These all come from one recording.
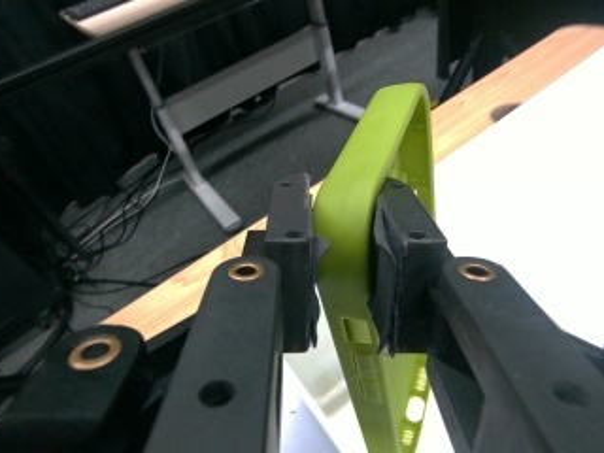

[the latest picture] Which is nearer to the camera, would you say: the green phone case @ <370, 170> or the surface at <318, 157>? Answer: green phone case @ <370, 170>
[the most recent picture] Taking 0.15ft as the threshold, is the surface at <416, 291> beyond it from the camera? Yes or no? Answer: yes
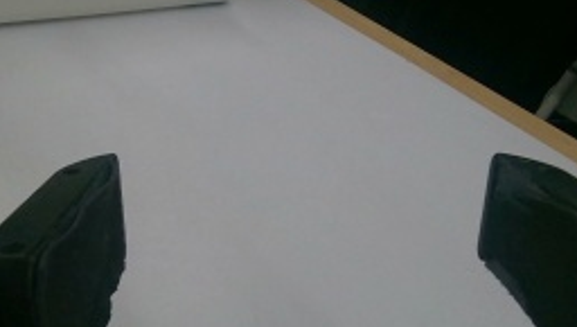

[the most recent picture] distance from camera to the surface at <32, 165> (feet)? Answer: 0.7
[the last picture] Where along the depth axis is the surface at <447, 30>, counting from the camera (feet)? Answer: 5.6
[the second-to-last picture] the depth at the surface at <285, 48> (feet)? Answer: 5.6
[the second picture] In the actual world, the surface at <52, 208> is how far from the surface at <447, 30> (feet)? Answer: 5.9
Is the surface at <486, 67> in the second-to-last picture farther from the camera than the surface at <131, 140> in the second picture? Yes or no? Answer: yes
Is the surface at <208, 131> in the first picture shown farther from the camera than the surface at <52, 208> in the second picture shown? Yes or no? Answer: yes
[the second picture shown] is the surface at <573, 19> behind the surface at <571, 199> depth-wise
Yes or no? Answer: yes
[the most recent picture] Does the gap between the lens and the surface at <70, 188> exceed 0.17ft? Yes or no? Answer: yes
